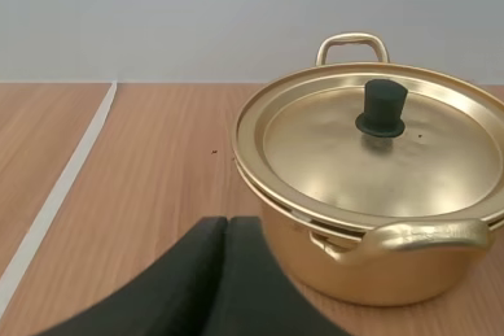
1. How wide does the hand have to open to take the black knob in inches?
0.8
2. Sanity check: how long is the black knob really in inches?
1.3
